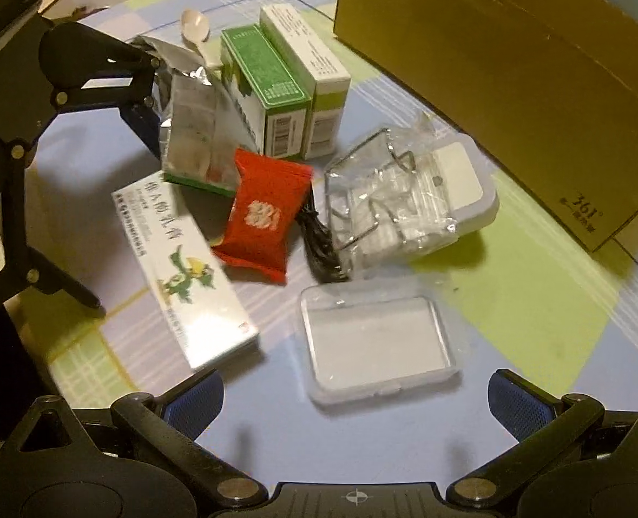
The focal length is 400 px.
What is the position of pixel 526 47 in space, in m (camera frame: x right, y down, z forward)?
(0.138, -0.147, 0.221)

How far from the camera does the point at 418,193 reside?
0.234m

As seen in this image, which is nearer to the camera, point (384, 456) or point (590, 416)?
point (590, 416)

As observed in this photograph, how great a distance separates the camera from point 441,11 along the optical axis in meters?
0.257

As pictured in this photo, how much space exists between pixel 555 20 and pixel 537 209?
10.04 inches

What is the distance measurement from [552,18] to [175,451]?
0.503 metres

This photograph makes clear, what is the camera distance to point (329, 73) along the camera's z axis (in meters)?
0.230

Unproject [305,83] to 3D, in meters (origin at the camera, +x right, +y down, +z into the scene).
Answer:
(-0.010, -0.112, 0.240)

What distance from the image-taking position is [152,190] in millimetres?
231

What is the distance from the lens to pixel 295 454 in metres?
0.187

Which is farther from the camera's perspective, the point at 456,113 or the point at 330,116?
the point at 456,113

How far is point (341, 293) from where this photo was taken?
23.4 cm

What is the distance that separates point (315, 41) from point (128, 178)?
160 mm

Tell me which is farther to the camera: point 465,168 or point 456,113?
point 456,113

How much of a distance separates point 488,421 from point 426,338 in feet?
0.203

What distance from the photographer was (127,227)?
0.709 ft

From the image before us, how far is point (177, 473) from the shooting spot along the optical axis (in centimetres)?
6.3

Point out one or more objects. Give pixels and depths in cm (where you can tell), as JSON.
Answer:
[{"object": "long open cardboard box", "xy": [509, 80], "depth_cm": 24.9}, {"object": "parrot box", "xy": [184, 269], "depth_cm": 20.7}, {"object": "clear plastic case", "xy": [376, 345]}, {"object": "white spoon", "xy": [195, 28], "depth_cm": 35.2}]
